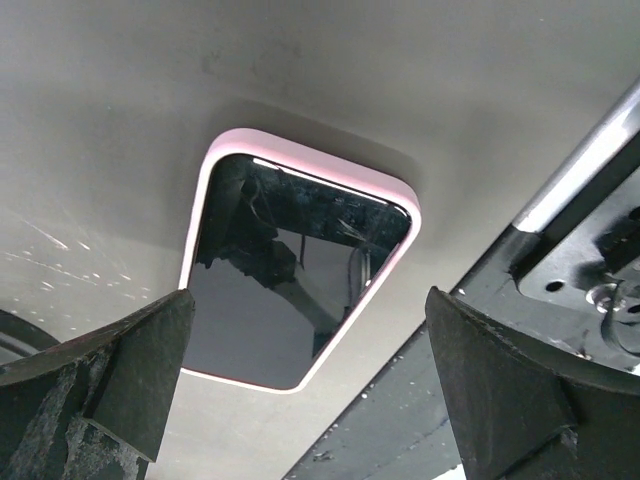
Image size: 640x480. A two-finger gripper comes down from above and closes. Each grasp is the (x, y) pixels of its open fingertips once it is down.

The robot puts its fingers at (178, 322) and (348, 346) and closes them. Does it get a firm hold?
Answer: Yes

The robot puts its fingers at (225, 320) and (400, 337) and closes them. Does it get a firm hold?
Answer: No

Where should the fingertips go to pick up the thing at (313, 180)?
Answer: [[169, 268], [361, 318]]

